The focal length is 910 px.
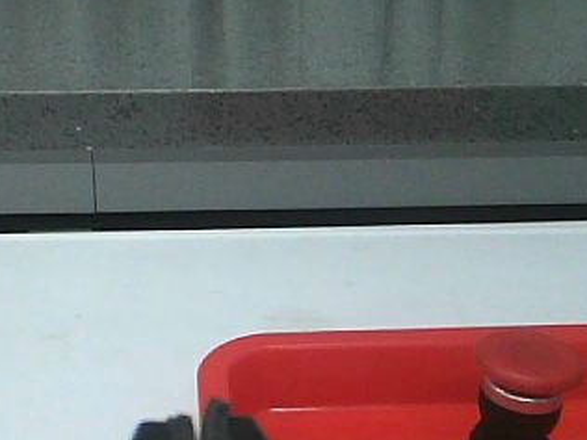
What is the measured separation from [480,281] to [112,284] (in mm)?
223

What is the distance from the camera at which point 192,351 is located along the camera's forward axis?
1.570ft

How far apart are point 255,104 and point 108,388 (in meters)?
0.223

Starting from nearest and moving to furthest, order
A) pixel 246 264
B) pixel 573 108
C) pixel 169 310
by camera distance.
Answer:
pixel 169 310 → pixel 246 264 → pixel 573 108

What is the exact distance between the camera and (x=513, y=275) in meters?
0.579

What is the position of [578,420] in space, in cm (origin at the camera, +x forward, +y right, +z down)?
(44.1, 13.2, 9.4)

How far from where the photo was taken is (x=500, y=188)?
2.104 ft

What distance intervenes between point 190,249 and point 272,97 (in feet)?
0.361

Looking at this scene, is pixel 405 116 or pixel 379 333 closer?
pixel 379 333

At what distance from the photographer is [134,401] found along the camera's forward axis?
17.08 inches

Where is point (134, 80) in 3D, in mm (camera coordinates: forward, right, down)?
(595, -103, -91)

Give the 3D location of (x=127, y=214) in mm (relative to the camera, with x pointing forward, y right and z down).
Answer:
(616, -113, -4)

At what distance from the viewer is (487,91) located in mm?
605

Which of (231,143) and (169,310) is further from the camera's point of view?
(231,143)

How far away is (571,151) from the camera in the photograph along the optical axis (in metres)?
0.634

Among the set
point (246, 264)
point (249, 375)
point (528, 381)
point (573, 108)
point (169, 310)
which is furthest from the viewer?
point (573, 108)

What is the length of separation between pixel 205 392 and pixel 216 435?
0.985 ft

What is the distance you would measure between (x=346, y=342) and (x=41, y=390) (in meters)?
0.151

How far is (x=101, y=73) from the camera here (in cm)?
61.0

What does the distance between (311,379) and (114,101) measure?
0.239 meters

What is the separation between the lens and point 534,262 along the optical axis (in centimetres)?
59.7

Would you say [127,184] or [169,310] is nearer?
[169,310]

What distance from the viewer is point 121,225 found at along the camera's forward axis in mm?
618
